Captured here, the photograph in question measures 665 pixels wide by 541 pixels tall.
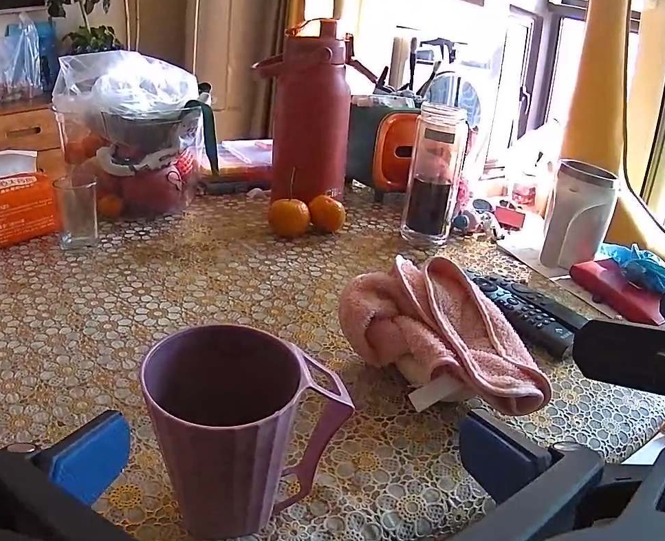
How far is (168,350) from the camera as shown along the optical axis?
0.239 m

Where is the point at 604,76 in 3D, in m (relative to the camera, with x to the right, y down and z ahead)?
(0.588, -0.418, 0.938)

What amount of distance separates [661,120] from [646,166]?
128 mm

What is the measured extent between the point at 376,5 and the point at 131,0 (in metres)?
0.912

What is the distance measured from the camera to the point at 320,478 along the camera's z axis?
0.985 ft

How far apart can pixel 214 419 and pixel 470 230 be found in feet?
1.727

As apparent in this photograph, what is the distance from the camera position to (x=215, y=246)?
0.588 metres

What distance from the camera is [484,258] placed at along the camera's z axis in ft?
2.088

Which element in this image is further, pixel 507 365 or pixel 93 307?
pixel 93 307

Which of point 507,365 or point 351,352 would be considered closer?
point 507,365

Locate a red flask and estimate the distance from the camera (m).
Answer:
(312, 115), 0.631 m

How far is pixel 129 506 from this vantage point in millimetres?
258

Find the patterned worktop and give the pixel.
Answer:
[27,343]

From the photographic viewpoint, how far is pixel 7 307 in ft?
1.373

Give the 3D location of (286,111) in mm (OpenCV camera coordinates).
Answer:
(-57, -204, 638)

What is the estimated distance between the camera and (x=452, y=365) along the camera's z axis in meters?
0.328

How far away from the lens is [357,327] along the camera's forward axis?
0.367 m

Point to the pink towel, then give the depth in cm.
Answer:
[439,336], 34.5 cm

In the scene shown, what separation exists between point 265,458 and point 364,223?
50.9cm

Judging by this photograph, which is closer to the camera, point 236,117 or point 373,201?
point 373,201
